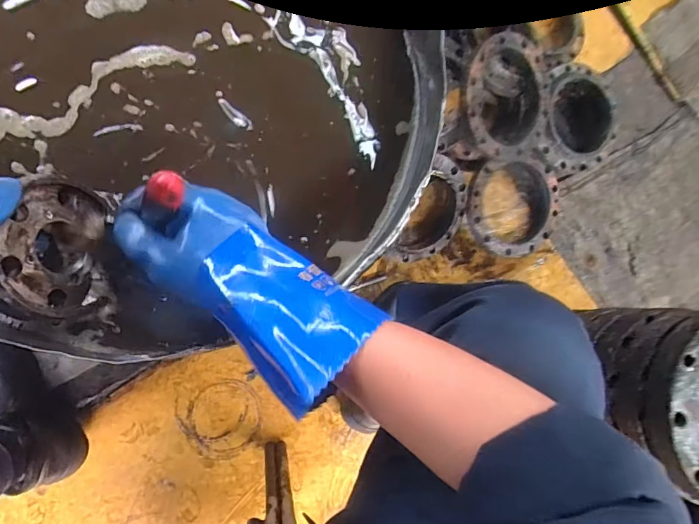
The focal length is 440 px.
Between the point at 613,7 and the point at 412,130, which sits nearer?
the point at 412,130

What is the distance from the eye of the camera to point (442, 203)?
86.7cm

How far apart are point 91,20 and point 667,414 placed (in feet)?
2.310

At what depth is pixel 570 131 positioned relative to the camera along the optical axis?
3.228 feet

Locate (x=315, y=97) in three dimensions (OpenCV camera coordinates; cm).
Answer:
(-3.8, -18.2, 48.7)

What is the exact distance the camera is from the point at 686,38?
3.830ft

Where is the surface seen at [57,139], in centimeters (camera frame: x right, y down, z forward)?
(-28.7, -12.0, 41.9)

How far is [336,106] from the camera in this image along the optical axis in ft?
1.610

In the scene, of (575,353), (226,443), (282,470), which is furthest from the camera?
(226,443)

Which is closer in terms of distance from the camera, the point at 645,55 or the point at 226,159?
the point at 226,159

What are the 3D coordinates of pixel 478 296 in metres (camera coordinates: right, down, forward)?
(0.100, 0.028, 0.353)

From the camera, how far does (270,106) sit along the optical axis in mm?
474

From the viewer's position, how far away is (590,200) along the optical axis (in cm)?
99.4

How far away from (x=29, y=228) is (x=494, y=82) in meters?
0.763

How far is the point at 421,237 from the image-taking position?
34.30 inches

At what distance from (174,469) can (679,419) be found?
680 millimetres

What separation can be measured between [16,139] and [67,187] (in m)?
0.084

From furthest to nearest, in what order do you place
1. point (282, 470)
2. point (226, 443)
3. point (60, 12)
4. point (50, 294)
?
1. point (226, 443)
2. point (282, 470)
3. point (60, 12)
4. point (50, 294)

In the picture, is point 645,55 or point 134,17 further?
point 645,55

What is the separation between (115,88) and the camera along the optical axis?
1.441 ft

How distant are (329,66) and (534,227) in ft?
1.918

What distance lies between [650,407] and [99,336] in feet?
1.794

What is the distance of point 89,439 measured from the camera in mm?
671
